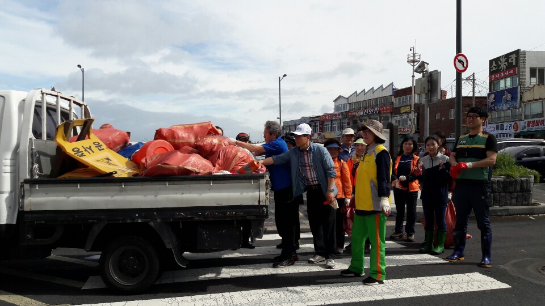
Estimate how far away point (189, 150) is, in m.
4.828
